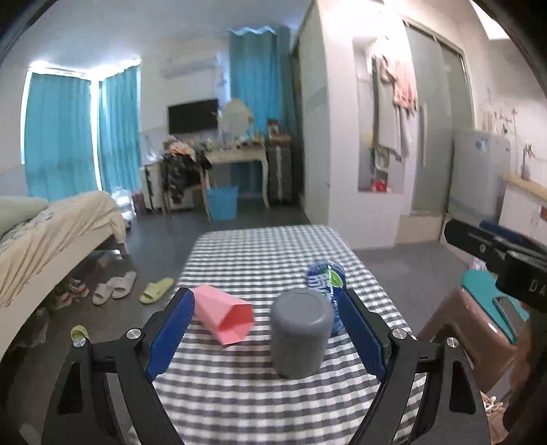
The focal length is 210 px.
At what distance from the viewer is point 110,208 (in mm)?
1292

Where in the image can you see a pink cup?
(224, 317)

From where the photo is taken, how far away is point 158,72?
6.813ft

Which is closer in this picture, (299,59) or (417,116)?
(417,116)

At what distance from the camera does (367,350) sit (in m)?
0.07

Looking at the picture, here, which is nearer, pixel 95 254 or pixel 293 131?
pixel 95 254

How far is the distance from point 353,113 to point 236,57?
2121mm

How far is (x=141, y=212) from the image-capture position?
8.427ft

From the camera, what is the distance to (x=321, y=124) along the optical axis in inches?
52.58

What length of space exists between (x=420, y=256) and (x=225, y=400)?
66.88 inches

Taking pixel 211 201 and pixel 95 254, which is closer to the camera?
pixel 95 254

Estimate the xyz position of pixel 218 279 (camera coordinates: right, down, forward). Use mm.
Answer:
(-96, 90, 412)

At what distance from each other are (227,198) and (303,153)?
3.199 feet

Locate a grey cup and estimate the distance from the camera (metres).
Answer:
[300,337], 0.179 metres

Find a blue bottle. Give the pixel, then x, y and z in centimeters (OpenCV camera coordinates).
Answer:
(325,278), at (8.6, 6.3, 29.1)

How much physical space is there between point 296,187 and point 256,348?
2.40m

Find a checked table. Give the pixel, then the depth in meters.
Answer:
[266, 246], 0.528 meters

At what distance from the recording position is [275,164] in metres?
2.32

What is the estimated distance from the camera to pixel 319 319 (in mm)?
184

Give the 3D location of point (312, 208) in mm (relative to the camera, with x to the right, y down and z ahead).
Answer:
(424, -239, 1861)

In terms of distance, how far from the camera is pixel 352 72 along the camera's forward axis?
37.46 inches
